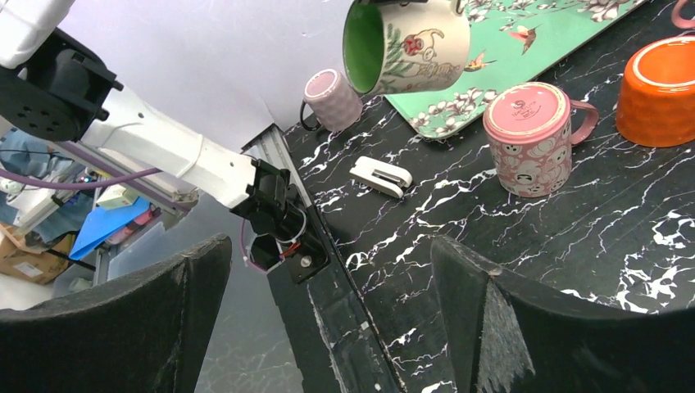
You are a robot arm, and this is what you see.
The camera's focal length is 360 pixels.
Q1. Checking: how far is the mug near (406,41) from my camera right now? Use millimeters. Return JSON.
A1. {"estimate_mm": 352}

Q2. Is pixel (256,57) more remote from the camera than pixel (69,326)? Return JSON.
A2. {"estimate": true}

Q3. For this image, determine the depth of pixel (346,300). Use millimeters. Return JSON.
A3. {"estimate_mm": 502}

